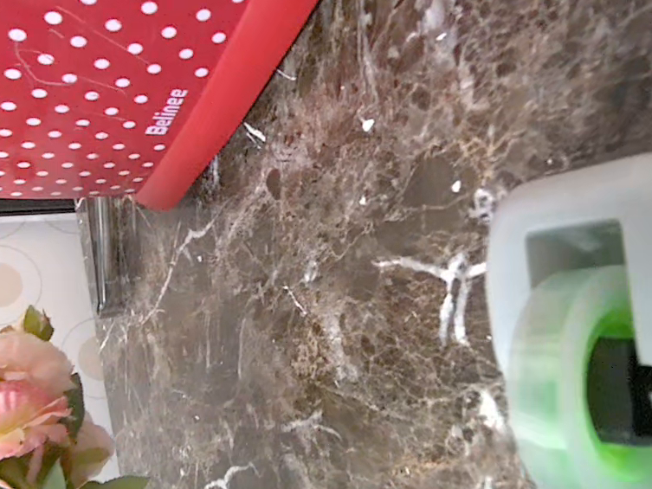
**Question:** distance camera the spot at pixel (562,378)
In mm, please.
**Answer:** 130 millimetres

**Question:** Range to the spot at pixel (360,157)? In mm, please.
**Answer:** 263 millimetres

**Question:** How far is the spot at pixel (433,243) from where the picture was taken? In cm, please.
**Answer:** 23.0 centimetres

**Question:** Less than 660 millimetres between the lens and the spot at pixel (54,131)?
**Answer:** yes

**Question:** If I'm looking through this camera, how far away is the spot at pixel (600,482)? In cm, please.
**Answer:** 12.3 centimetres

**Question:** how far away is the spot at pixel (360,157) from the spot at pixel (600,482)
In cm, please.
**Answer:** 16.8 centimetres

